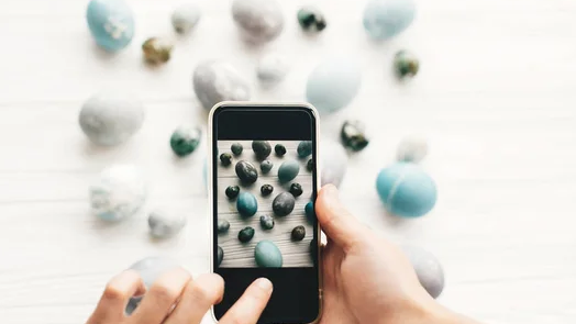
- How wide do my fingers need to spread to hold the blue egg at (333, 84)? Use millimeters.
- Around 39 mm.
- The gray egg at (111, 119) width? Use millimeters.
- Around 42 mm.
- what is distance of the blue egg at (333, 84) to the camera
Use millimeters.
- Around 731 mm.
